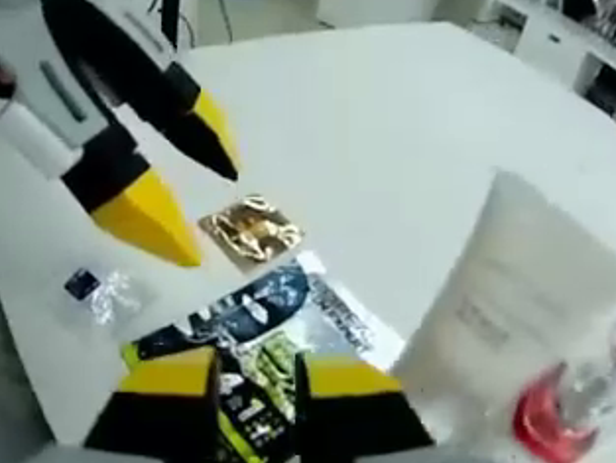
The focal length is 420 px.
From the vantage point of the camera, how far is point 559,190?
0.487 meters

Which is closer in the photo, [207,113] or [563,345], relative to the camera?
[563,345]

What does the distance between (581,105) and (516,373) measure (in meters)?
0.959

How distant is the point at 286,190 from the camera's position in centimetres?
37.3

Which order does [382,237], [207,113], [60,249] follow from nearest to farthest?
[207,113]
[60,249]
[382,237]

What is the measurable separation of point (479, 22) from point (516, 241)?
11.706ft

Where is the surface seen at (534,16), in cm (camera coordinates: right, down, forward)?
(128.2, -109.5, 179.3)

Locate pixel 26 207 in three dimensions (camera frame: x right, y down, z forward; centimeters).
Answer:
(-23.0, -1.2, 28.5)

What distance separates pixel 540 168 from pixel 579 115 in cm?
38.4

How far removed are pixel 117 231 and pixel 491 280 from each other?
13.3cm

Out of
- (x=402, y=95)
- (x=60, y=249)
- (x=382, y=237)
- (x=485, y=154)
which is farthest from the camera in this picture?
(x=402, y=95)

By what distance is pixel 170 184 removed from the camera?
345 mm

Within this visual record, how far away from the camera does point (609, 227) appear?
45.3 cm

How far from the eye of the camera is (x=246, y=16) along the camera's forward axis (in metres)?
2.724

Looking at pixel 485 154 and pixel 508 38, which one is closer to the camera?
pixel 485 154

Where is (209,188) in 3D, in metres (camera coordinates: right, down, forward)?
(-0.086, -0.037, 0.353)

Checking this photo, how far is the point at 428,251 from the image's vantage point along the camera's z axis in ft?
1.167

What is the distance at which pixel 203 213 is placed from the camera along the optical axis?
331 millimetres

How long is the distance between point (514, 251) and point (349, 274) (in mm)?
209

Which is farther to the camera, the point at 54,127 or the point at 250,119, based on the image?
the point at 250,119

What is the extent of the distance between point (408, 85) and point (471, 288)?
54.4 cm

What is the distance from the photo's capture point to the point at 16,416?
0.182 m

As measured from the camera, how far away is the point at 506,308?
4.78 inches
